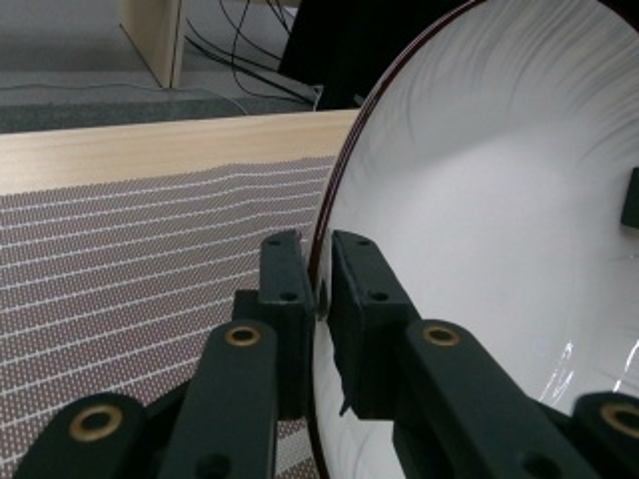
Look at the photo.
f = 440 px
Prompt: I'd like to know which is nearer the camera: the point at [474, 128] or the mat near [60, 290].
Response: The point at [474, 128].

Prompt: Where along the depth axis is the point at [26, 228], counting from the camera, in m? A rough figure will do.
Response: That's 0.21 meters.

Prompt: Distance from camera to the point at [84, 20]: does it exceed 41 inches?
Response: yes

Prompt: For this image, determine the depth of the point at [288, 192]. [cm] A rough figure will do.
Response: Looks like 31 centimeters.

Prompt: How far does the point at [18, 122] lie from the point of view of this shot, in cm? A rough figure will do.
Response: Roughly 119 centimeters from the viewpoint.

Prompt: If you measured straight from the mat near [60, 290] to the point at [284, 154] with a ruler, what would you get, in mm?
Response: Looks like 194 millimeters.

